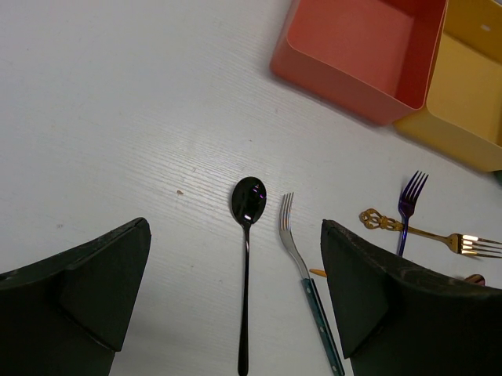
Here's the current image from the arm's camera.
Which of these is nearer to the robot's fingertips: the gold fork located at column 471, row 246 or the purple fork located at column 410, row 195?
(A) the purple fork (B) the gold fork
=> A
